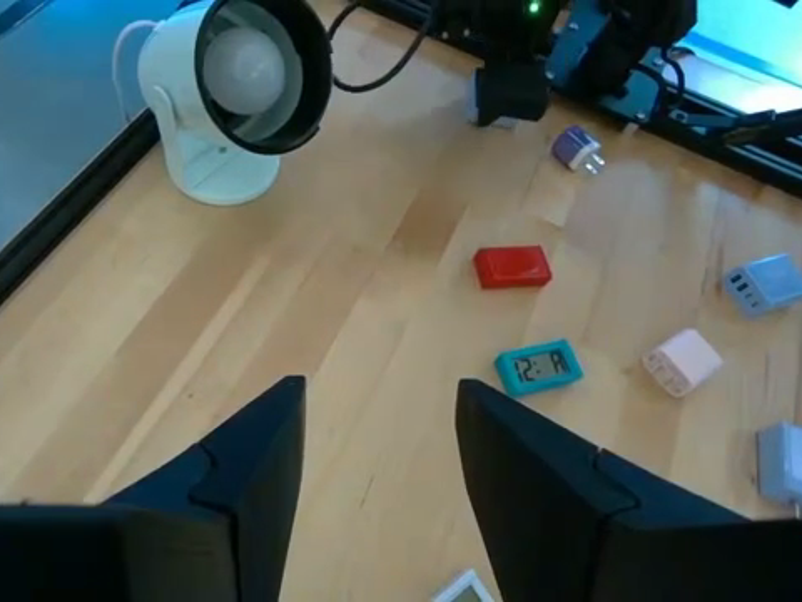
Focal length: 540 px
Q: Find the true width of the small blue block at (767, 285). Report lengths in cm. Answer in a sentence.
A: The small blue block at (767, 285) is roughly 6.3cm across.
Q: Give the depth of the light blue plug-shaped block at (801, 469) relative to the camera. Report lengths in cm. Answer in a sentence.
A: The camera sees the light blue plug-shaped block at (801, 469) at a depth of 41.0cm.
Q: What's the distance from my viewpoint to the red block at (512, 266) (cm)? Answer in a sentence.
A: From the lens, the red block at (512, 266) is about 47.9cm away.
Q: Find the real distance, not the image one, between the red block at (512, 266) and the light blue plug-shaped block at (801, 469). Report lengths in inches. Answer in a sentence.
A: The light blue plug-shaped block at (801, 469) lies at a distance from the red block at (512, 266) of about 10.4in.
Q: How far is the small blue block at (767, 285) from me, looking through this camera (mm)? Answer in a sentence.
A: From the viewpoint of this photo, the small blue block at (767, 285) is 492mm away.
